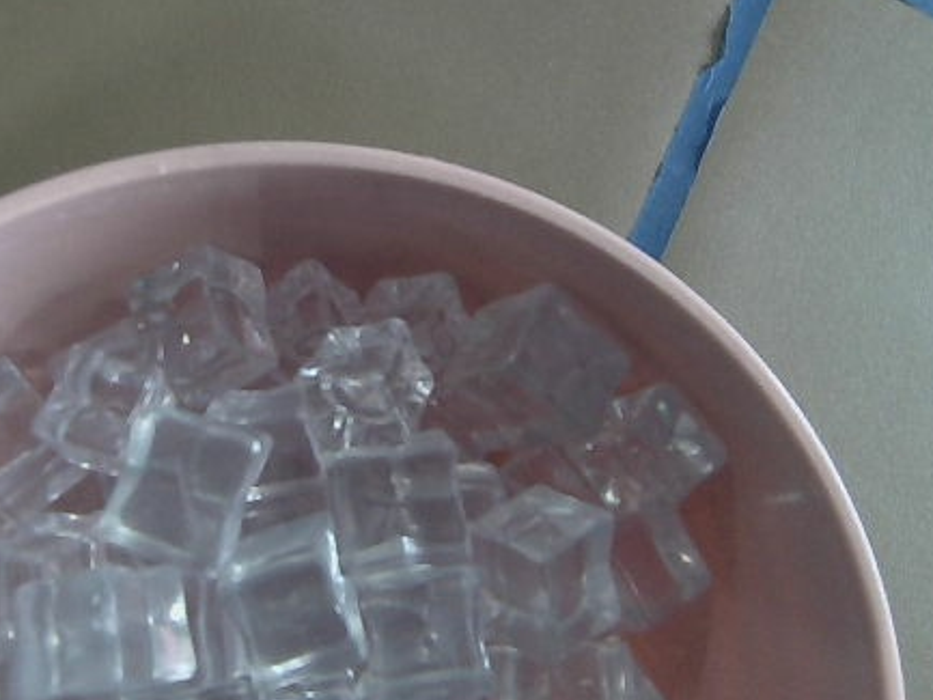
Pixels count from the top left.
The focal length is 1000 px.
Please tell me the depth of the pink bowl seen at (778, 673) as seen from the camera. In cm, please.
18.5 centimetres
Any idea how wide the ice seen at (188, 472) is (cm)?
2.3 centimetres
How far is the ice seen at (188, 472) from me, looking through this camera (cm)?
17.7 centimetres
